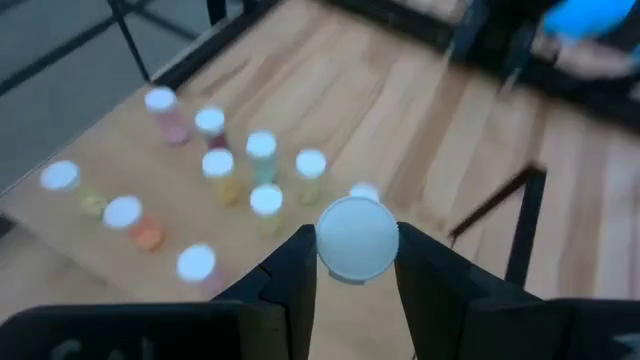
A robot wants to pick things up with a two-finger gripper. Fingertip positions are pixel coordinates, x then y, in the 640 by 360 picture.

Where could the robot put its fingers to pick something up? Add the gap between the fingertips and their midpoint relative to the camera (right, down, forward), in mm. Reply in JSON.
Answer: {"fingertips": [[464, 213], [544, 252]], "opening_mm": 58, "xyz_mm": [125, 34, 222]}

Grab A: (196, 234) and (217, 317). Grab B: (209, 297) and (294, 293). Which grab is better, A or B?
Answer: A

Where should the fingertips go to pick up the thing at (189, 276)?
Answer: [[181, 296], [230, 252]]

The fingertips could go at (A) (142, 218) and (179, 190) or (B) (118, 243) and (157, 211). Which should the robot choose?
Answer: B

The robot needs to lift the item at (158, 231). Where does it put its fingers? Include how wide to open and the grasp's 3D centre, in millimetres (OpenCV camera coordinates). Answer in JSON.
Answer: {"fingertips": [[114, 247], [161, 207]], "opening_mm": 48, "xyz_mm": [-158, 37, 275]}

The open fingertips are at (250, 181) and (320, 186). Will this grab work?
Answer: No

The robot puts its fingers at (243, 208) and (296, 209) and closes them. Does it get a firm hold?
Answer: Yes

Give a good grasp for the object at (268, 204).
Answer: [[243, 214], [296, 215]]

